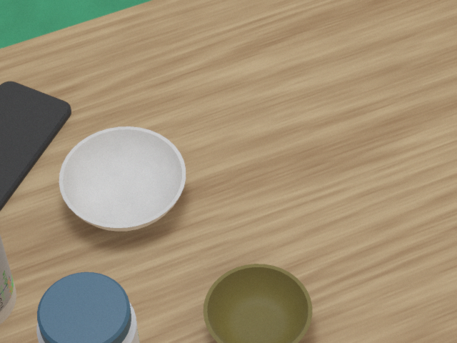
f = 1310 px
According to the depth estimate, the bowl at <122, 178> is 106.9 centimetres from the camera.
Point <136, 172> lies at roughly 107.2 centimetres from the camera.
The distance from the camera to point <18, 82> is 114.0 centimetres.
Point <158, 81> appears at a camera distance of 113.7 centimetres.
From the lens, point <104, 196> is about 105.8 centimetres away.
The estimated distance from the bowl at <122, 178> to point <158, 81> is 11.1 centimetres.
